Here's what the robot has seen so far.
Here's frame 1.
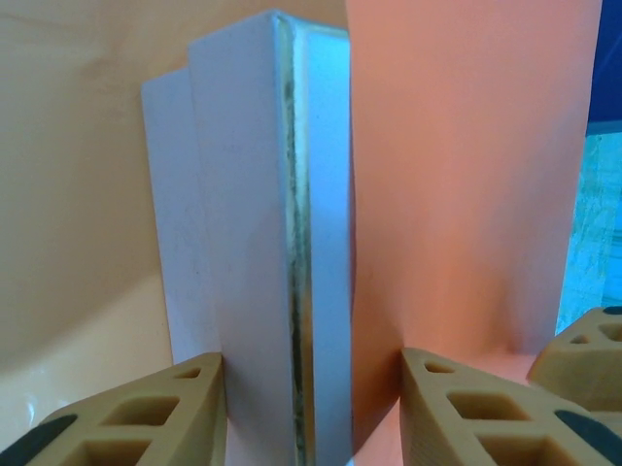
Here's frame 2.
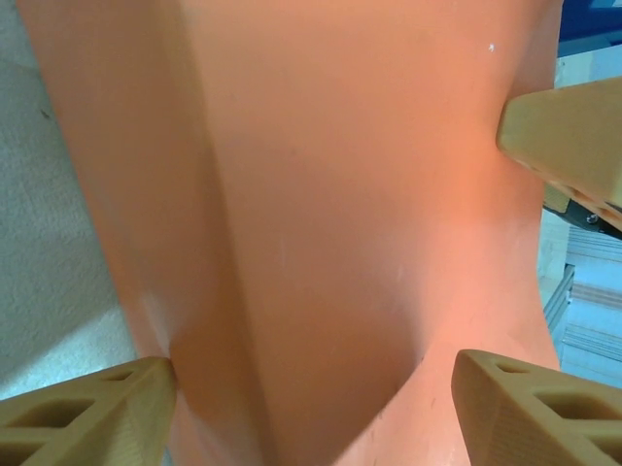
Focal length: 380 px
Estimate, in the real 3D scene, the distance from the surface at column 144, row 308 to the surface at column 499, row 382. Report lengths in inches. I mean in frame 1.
4
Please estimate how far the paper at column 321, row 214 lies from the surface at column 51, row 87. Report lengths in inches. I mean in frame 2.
3
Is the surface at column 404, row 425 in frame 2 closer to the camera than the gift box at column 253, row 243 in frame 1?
Nope
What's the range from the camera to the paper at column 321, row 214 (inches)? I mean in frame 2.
3
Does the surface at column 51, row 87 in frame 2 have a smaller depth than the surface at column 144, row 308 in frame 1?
Yep
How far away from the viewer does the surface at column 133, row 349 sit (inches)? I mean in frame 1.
5
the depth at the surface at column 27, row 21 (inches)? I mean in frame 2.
3
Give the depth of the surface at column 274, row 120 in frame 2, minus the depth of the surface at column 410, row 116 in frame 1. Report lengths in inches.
-1
